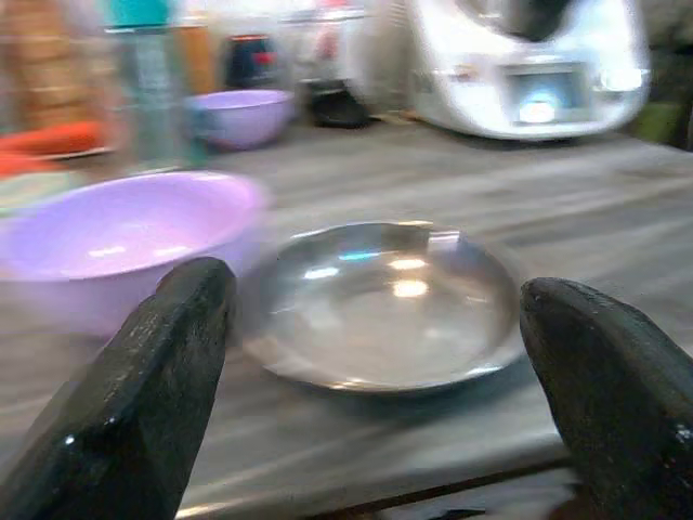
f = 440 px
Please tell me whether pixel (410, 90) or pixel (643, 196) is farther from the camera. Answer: Pixel (410, 90)
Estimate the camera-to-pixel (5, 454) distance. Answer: About 0.188m
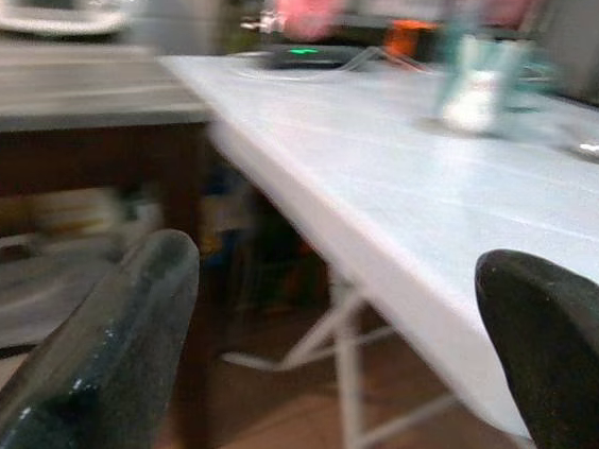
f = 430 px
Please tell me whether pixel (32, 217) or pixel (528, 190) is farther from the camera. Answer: Pixel (32, 217)
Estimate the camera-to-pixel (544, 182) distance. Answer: About 0.396m
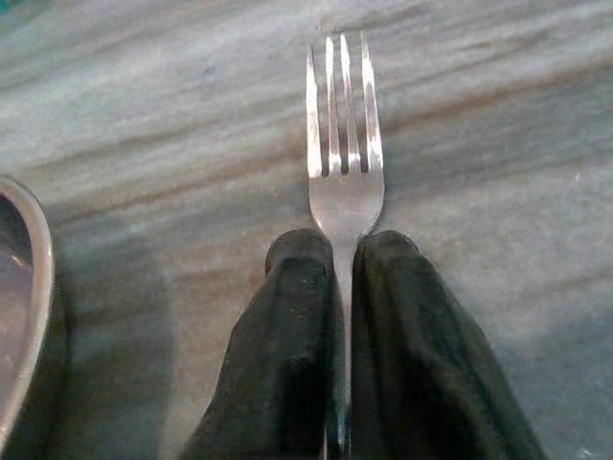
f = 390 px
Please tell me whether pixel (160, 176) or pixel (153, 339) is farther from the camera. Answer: Pixel (160, 176)
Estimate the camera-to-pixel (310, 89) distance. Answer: About 0.144m
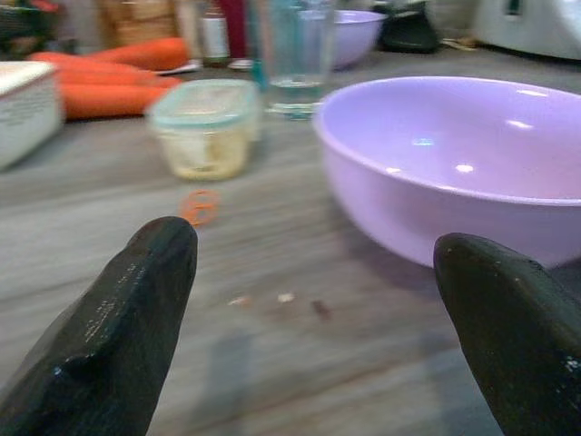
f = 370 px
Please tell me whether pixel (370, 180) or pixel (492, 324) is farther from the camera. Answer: Pixel (370, 180)
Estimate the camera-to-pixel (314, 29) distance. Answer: About 0.312m
